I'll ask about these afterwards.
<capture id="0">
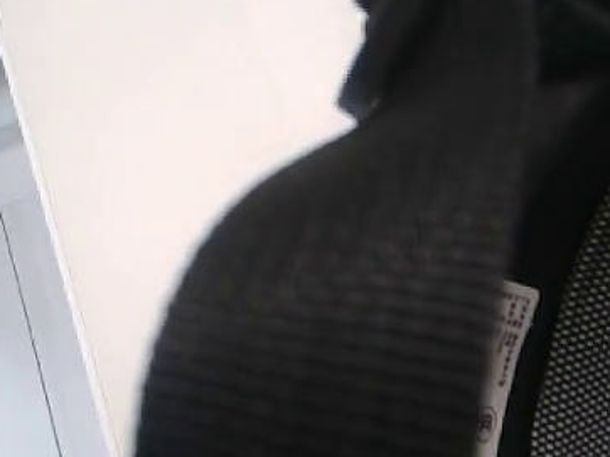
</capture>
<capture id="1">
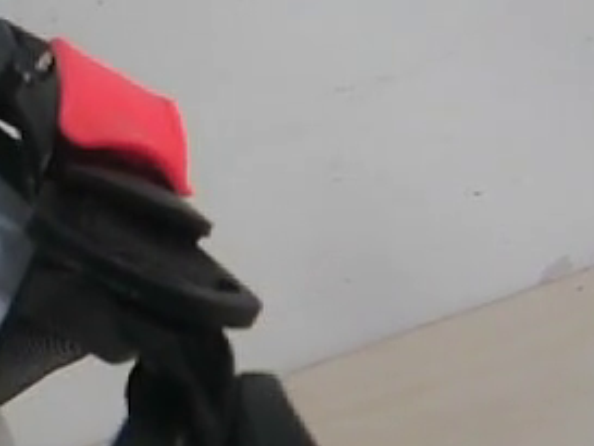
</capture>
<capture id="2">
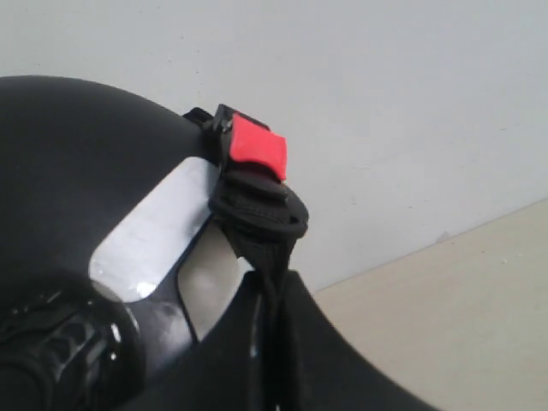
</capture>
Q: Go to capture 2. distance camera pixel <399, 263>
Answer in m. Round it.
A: about 0.6 m
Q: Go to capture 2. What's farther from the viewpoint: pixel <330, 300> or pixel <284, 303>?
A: pixel <330, 300>
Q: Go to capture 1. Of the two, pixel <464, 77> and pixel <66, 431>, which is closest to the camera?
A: pixel <464, 77>
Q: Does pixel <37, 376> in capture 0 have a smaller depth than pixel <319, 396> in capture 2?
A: no
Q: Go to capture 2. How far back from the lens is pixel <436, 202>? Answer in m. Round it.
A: about 0.6 m
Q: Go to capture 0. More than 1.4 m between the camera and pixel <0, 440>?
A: yes
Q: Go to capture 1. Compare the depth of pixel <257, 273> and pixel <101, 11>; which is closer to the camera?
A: pixel <101, 11>
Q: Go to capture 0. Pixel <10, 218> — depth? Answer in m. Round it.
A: about 2.9 m
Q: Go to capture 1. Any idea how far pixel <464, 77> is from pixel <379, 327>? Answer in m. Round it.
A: about 0.2 m
